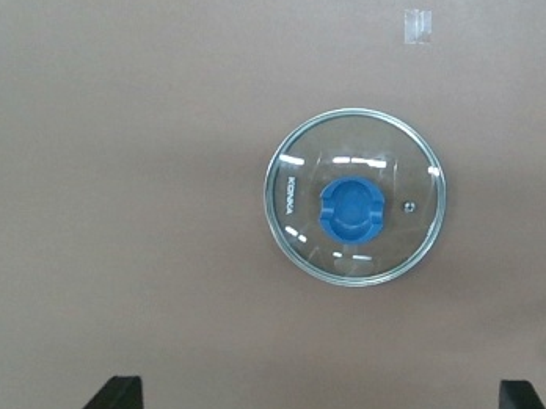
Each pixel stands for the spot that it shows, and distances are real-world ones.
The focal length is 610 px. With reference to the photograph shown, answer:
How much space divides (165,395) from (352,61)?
39.1 centimetres

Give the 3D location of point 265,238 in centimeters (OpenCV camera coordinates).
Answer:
(-0.5, 3.3, 60.3)

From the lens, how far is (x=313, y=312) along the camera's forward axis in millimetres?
611

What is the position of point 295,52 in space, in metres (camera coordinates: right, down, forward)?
(0.021, -0.140, 0.554)

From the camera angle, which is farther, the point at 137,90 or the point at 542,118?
the point at 137,90

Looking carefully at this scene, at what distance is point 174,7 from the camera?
0.567 m

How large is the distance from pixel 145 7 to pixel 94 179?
174 mm

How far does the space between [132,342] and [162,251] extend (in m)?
0.104

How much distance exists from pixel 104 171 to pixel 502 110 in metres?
0.385

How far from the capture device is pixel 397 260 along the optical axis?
0.580 m

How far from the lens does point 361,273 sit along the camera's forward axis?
59.0cm

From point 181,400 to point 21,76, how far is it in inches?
14.18

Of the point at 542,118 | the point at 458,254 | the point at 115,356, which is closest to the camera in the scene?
the point at 542,118

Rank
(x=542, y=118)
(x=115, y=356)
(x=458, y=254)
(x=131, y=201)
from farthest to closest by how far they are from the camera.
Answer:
(x=115, y=356), (x=131, y=201), (x=458, y=254), (x=542, y=118)

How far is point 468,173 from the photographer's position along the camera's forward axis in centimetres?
54.8

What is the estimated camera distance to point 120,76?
1.945 feet

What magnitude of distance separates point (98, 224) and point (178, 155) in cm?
11.0

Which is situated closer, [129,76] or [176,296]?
[129,76]

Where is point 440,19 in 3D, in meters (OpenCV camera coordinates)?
(0.149, -0.166, 0.521)

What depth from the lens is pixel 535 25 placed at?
505 mm

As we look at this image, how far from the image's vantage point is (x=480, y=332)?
58.2 cm

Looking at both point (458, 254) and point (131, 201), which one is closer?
point (458, 254)

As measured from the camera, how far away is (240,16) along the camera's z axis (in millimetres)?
557
